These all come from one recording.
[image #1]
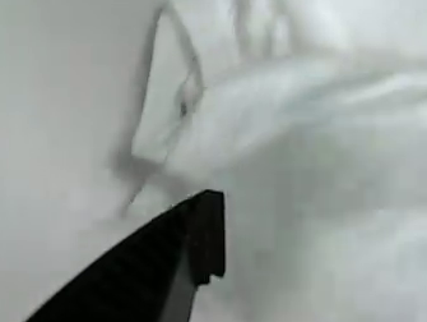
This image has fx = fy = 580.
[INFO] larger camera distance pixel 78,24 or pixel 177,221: pixel 78,24
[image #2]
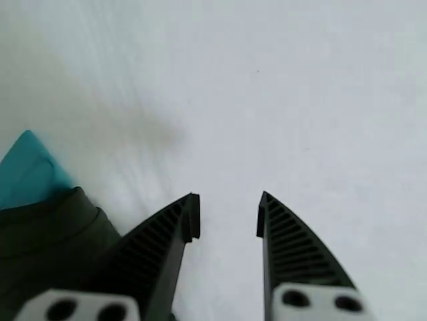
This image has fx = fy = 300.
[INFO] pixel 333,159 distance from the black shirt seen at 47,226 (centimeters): 15.5
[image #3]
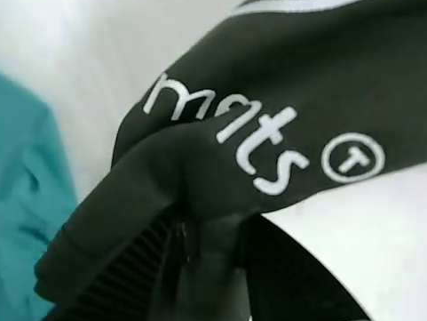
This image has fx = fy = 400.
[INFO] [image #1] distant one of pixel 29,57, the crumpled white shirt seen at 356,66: pixel 29,57
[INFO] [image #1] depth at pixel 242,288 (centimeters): 29.7
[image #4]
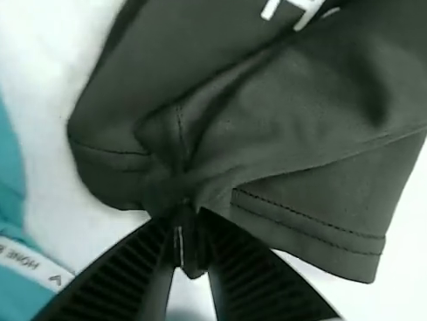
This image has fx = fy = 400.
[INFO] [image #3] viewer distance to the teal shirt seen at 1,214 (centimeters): 17.0
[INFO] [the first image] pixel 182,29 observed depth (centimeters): 28.8
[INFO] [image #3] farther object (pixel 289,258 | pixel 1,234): pixel 1,234
